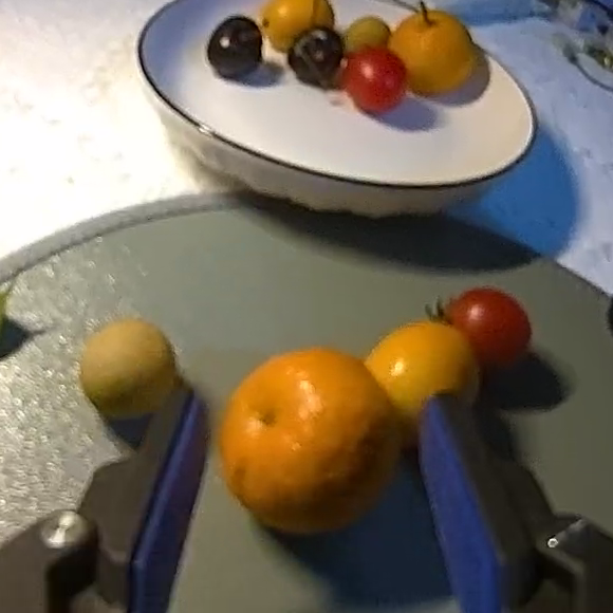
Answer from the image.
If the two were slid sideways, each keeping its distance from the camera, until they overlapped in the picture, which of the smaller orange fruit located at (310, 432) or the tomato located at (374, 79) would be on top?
the smaller orange fruit
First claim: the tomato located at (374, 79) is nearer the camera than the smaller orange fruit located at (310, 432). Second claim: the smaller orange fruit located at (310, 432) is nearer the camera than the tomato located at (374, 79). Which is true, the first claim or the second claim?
the second claim
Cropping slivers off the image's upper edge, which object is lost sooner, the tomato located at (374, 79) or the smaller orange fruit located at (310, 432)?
the tomato
